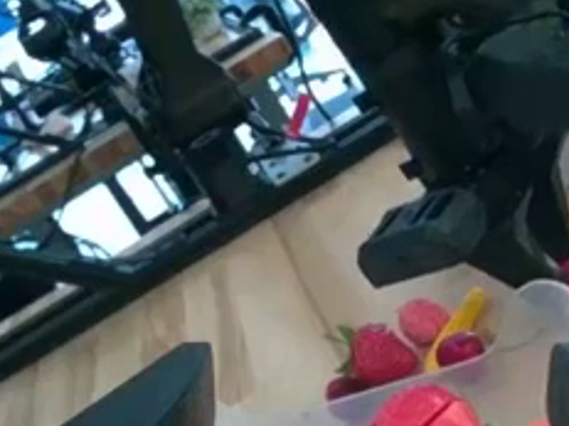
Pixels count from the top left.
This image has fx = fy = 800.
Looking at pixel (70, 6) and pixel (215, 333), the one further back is pixel (70, 6).
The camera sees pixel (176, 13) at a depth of 26 in.
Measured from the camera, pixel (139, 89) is 28 in away.
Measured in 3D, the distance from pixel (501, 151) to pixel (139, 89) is 16 in.
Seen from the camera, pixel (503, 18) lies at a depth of 12 in.
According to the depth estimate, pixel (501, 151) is 15 in from the camera.
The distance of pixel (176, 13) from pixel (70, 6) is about 48 in.
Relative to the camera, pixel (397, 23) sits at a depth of 13 in.
